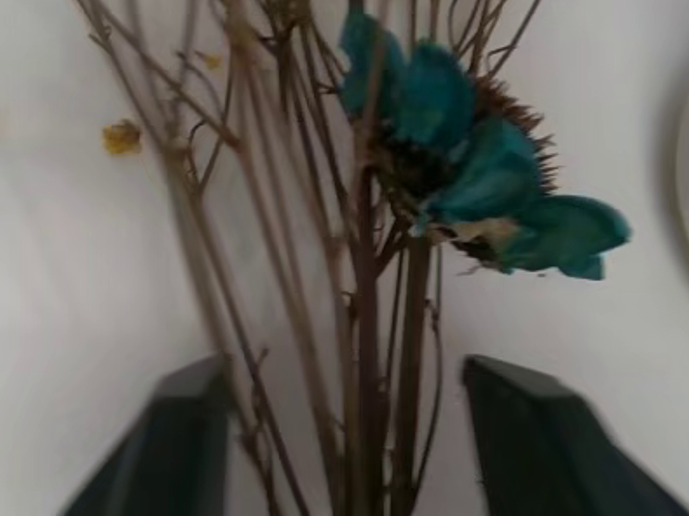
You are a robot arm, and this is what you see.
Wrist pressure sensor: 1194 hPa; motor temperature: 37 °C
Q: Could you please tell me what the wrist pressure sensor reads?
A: 1194 hPa
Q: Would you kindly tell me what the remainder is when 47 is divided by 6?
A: The remainder is 5 when 47 is divided by 6.
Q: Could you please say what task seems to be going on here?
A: Possibly picking up dried flowers
Q: From this vantage point, how far off is the point at (634, 82)?
A: 6.2 in
Q: Please report the distance between the lens and the point at (54, 93).
A: 5.1 in
Q: What distance separates the teal flower @ (478, 182) from the camera?
A: 3.9 in
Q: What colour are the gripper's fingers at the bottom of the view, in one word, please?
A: Black
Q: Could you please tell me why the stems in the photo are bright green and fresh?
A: The stems are actually brown and look dried.
